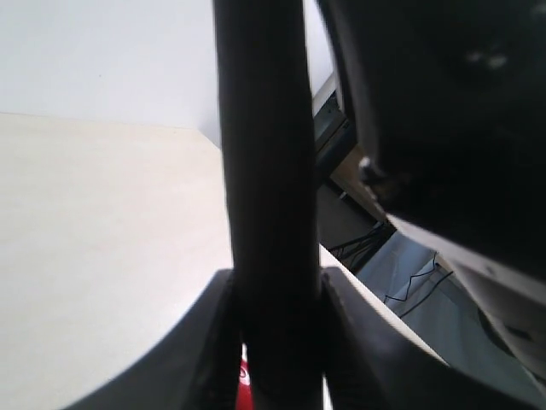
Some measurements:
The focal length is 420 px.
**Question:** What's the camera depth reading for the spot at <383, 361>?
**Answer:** 7.1 cm

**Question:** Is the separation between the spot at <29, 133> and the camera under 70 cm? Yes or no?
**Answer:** Yes

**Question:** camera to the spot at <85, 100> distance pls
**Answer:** 62.1 cm

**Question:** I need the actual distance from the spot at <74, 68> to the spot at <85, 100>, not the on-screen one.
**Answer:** 6.3 cm

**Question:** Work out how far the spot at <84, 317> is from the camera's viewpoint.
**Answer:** 36.5 cm

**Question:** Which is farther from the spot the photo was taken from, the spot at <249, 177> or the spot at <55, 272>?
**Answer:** The spot at <55, 272>

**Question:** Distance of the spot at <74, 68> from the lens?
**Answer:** 56.7 cm

